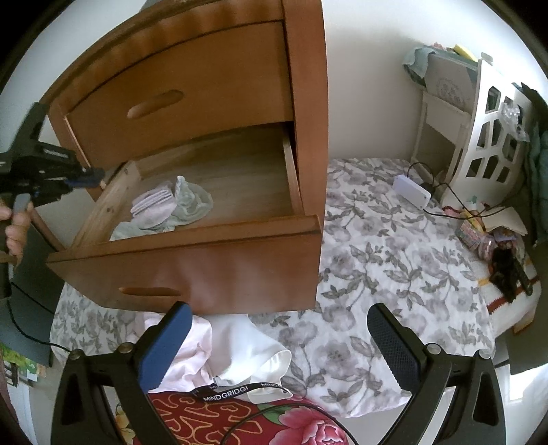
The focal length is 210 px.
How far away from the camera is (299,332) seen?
0.341 metres

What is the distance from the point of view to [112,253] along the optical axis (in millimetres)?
149

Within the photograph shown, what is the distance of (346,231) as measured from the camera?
1.519 ft

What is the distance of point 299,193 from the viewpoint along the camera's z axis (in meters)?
0.212

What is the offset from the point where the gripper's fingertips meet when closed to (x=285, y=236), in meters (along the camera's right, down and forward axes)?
(0.004, -0.039, 0.009)

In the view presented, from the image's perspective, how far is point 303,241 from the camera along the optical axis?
5.56 inches

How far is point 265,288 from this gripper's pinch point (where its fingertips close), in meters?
0.067

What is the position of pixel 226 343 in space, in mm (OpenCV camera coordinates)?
(-63, 127, 233)

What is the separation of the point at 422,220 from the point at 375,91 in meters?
0.412

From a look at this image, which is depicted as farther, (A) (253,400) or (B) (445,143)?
(B) (445,143)

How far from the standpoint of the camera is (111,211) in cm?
31.5

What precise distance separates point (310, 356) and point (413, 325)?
0.666 ft

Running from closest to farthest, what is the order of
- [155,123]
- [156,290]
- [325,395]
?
[156,290], [155,123], [325,395]

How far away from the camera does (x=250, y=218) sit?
28.9 cm

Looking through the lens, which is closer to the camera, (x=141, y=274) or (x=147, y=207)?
(x=141, y=274)

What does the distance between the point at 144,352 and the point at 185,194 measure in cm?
28.4

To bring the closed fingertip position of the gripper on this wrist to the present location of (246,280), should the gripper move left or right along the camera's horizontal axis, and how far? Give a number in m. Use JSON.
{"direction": "left", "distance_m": 0.028}

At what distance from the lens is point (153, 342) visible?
70mm

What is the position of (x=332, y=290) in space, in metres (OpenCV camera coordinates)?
(0.104, 0.094, 0.383)

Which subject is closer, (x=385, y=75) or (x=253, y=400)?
(x=253, y=400)

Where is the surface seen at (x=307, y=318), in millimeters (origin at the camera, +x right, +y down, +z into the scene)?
(54, 138, 356)

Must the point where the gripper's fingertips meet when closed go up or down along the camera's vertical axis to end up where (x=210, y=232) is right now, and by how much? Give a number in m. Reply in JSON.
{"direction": "up", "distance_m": 0.043}

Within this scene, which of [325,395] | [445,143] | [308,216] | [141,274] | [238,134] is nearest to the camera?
[308,216]

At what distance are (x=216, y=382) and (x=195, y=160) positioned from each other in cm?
40.3

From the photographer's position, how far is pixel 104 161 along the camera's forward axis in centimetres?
26.1

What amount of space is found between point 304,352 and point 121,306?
31.1 cm

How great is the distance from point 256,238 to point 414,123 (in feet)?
2.462
